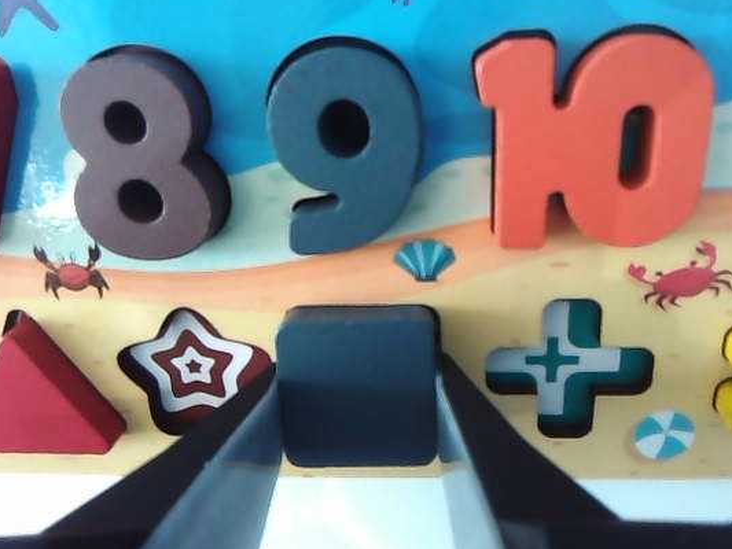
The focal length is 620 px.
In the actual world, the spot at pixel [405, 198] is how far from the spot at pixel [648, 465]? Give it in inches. Just about 3.6 in.
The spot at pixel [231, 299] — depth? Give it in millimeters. Estimated at 145 mm.
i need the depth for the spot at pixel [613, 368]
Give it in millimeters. 146 mm.
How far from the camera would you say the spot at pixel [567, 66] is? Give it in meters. Maybe 0.116 m.
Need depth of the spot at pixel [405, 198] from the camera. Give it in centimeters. 12.4 cm.
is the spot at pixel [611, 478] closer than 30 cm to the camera Yes
